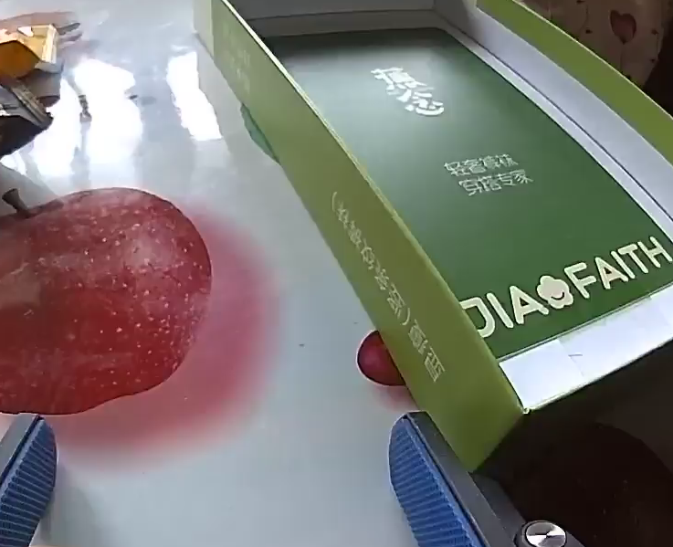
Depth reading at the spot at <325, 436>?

about 0.127 meters

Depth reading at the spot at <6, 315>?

about 0.134 meters

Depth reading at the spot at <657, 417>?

about 0.142 meters

